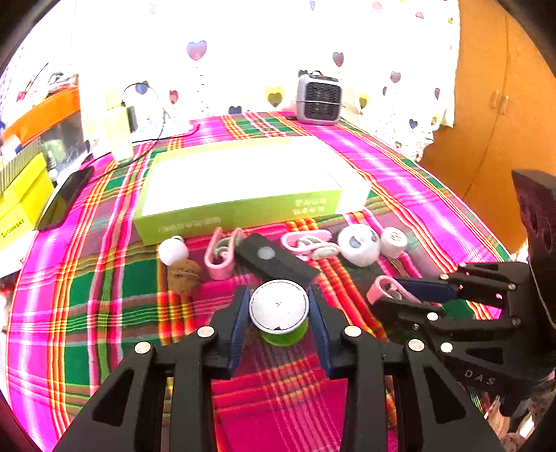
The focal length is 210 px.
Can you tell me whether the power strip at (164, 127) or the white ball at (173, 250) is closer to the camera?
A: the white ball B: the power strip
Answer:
A
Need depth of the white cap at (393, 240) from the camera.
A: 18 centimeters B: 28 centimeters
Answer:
A
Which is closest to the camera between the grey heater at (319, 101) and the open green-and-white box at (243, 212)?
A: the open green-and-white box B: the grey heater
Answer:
A
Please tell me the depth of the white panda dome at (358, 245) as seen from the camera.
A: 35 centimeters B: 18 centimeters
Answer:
B
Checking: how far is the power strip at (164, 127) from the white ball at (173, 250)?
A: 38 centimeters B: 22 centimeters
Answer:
A
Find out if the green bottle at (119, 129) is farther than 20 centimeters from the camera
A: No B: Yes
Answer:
B
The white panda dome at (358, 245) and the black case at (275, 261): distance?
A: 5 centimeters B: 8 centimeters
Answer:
B
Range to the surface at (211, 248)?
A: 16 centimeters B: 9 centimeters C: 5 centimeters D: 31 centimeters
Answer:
A
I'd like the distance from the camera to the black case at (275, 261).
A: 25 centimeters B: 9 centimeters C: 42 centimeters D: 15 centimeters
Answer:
D
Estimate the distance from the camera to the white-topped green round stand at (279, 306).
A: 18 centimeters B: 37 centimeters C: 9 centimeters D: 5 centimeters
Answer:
C
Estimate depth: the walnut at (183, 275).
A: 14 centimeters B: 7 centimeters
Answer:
A
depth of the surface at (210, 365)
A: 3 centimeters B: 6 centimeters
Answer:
B
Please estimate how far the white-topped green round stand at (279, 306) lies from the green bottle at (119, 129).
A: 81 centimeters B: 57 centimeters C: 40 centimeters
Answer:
C
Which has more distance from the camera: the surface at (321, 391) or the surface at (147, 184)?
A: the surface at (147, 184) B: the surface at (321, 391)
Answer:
A
